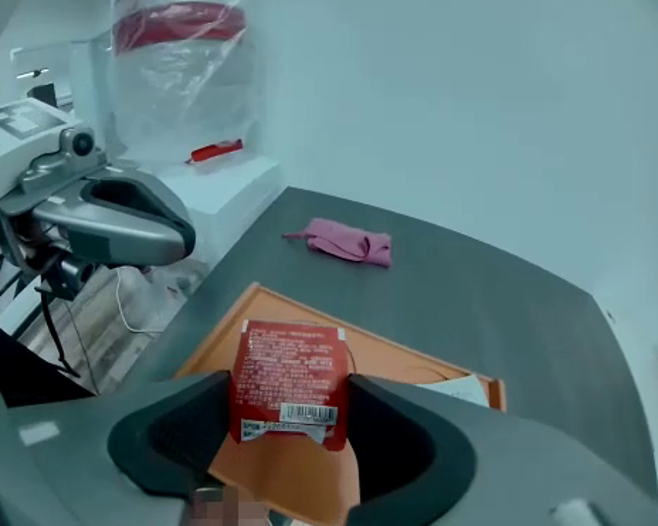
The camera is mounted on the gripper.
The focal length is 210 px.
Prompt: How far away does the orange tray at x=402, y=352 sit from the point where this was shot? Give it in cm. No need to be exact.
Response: approximately 17 cm

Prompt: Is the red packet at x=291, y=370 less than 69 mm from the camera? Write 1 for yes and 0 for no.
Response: 0

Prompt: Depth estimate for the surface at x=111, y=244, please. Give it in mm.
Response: approximately 83 mm

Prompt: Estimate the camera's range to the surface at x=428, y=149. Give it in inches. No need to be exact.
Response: approximately 18 in

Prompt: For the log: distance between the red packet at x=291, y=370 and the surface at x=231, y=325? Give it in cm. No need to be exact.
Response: approximately 9 cm

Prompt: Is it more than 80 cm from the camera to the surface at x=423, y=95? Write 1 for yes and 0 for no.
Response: 0

